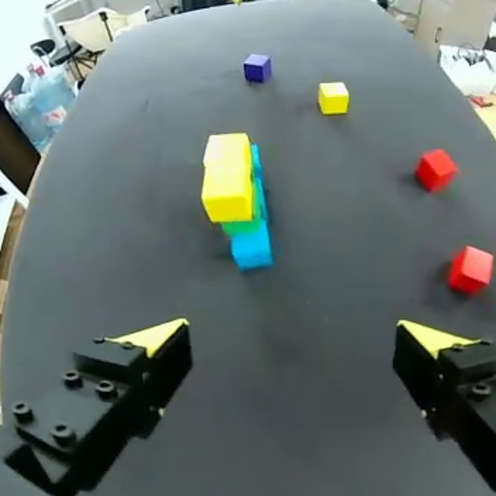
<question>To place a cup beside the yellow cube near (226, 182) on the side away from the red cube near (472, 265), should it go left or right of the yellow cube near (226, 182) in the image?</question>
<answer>Left</answer>
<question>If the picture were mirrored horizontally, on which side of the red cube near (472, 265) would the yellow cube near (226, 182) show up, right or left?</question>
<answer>Right</answer>
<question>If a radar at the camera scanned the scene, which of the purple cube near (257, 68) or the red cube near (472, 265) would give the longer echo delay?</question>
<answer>The purple cube</answer>
